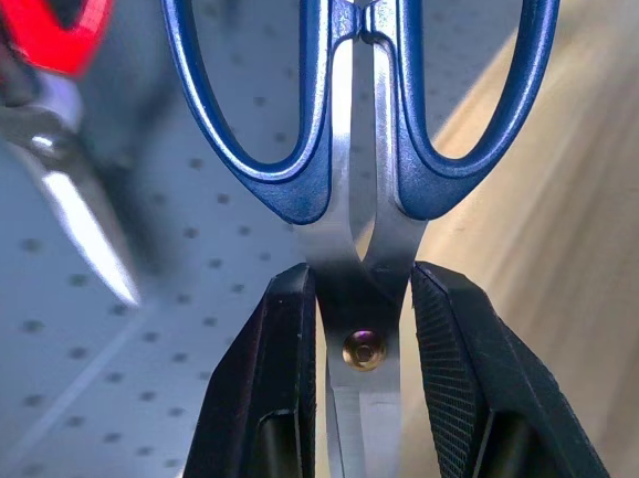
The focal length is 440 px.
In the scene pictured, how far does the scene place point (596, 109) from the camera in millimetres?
318

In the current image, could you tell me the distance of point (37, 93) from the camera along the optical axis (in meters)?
0.141

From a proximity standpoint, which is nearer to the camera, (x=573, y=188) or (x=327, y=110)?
(x=327, y=110)

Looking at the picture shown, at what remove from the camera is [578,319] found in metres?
0.230

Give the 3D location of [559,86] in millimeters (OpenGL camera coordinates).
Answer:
(196, 125, -348)

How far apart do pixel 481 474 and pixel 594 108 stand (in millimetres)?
341

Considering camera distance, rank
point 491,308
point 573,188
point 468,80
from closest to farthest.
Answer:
point 491,308 → point 573,188 → point 468,80

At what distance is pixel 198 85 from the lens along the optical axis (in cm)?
8.0

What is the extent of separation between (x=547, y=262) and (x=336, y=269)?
213mm

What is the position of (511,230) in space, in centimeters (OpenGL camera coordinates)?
(12.5, 0.6, -28.1)

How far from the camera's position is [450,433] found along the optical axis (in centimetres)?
7.1

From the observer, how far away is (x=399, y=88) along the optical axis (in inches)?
3.07

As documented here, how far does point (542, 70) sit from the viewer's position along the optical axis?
78 mm

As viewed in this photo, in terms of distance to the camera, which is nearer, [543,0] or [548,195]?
[543,0]

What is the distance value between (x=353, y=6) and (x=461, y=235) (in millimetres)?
239

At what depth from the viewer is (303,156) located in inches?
3.16

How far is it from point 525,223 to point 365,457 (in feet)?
0.723

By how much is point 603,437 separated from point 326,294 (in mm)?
179

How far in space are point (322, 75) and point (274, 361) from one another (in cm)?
5.0

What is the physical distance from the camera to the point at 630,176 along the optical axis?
27.1cm

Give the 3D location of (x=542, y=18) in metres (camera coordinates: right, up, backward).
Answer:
(0.040, 0.040, -0.077)

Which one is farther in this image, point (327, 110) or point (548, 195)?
point (548, 195)

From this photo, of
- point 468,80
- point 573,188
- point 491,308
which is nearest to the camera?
point 491,308
